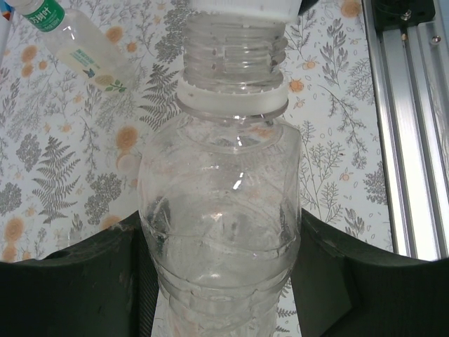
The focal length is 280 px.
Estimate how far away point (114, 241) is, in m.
0.083
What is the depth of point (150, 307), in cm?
11.0
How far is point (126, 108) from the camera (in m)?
0.464
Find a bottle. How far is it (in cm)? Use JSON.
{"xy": [71, 36], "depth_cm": 35.0}
